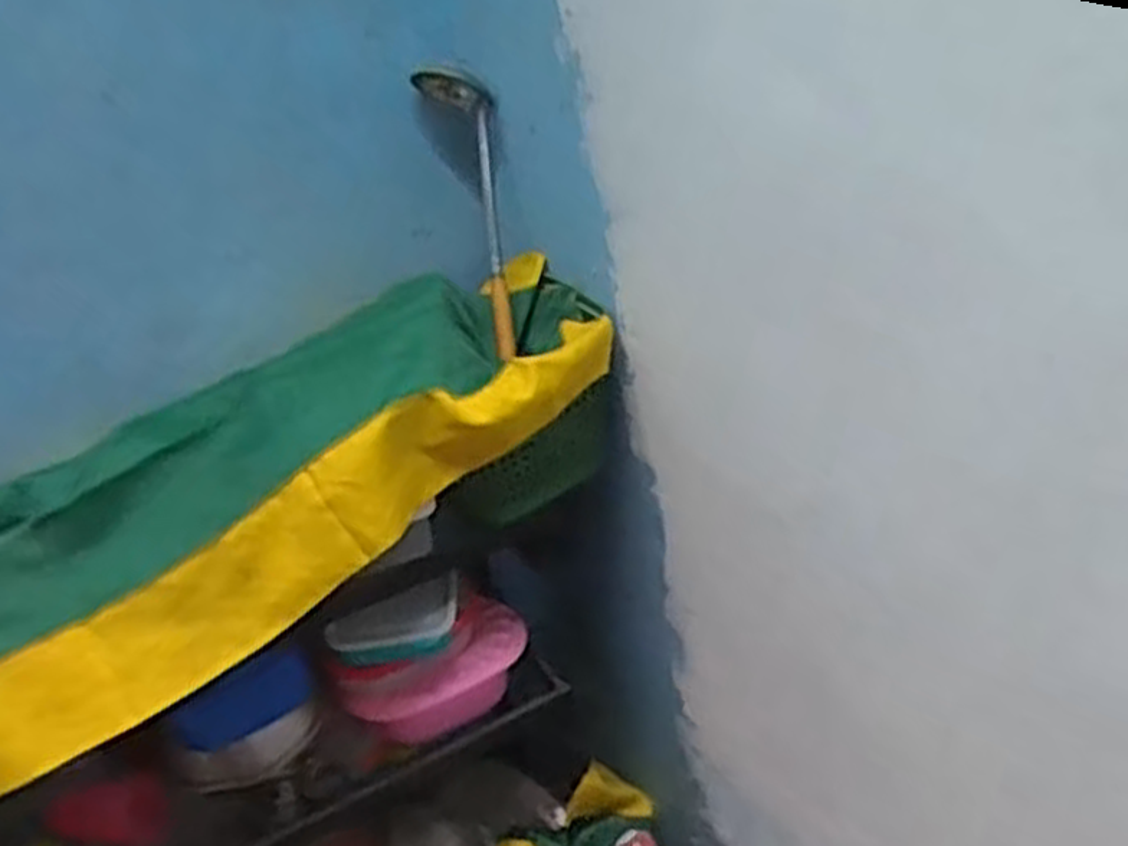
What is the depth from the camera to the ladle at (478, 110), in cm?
118.4
